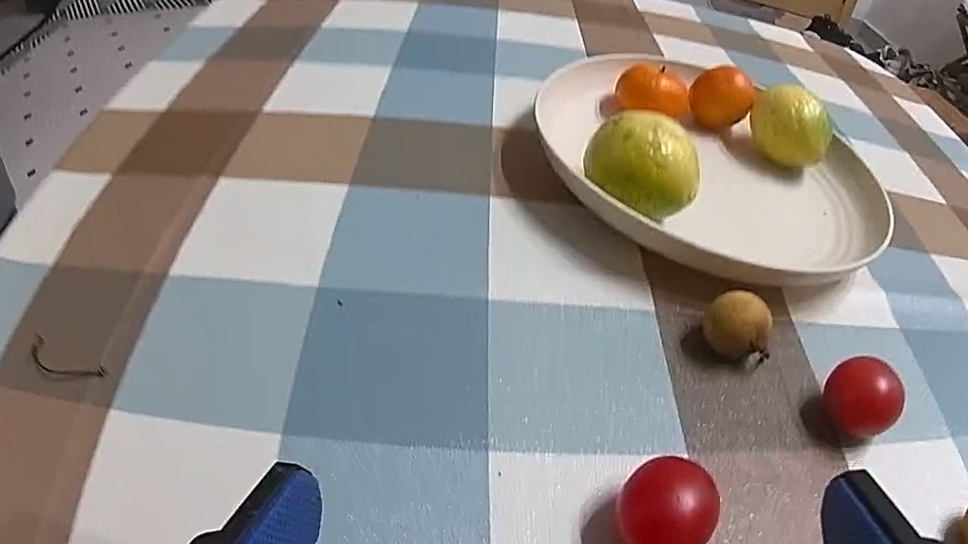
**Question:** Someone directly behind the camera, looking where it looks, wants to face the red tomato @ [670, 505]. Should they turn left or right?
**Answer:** right

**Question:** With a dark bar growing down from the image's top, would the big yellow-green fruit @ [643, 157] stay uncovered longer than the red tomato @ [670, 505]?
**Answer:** no

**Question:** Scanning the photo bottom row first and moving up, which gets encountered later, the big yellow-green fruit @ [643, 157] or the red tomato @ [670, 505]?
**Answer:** the big yellow-green fruit

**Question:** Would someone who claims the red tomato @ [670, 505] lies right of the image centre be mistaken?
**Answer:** no

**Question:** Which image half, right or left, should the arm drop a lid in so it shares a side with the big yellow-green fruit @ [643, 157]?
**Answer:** right

